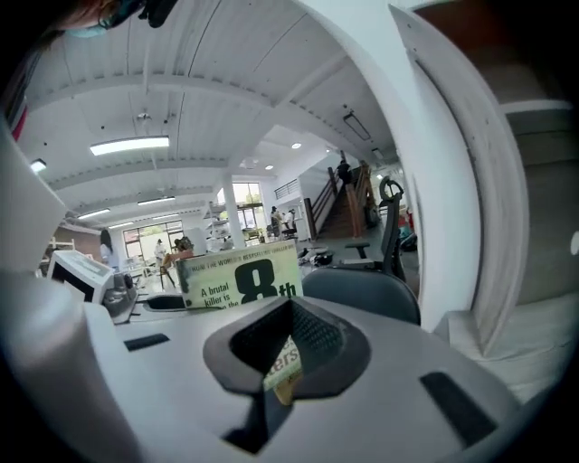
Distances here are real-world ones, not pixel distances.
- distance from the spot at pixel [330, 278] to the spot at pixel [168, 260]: 3.96m
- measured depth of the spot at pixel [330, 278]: 0.42m
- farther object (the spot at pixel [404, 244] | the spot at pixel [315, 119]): The spot at pixel [315, 119]
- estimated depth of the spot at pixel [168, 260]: 2.73m
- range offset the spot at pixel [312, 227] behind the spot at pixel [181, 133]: 2.12m
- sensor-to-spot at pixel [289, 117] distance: 1.78m
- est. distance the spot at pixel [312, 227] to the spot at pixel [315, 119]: 2.54m
